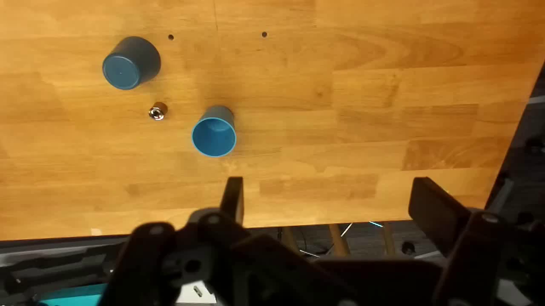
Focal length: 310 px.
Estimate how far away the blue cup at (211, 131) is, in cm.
60.5
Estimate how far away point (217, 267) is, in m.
0.115
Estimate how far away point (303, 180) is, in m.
0.697
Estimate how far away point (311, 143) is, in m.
0.650
